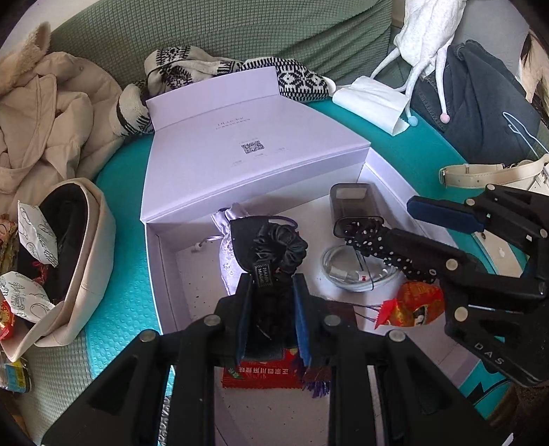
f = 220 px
Q: Can you see whether pixel (268, 386) or pixel (265, 156) is farther from the camera? Answer in a sentence.
A: Out of pixel (268, 386) and pixel (265, 156), the one further from the camera is pixel (265, 156).
Q: What depth would a depth sensor at the camera report for pixel (163, 245)? (Unit: centimeters) Answer in a sentence.
A: The distance between the lens and pixel (163, 245) is 16.7 cm.
Q: Could you work out the distance between pixel (181, 319) and pixel (235, 190)? (Unit: centimeters) Answer in a sentence.
A: A string stretched from pixel (181, 319) to pixel (235, 190) would measure 10.9 cm.
Q: Report the depth value at pixel (235, 190). (Unit: centimeters) Answer in a sentence.
A: Along the camera's viewing axis, pixel (235, 190) is 16.7 cm out.
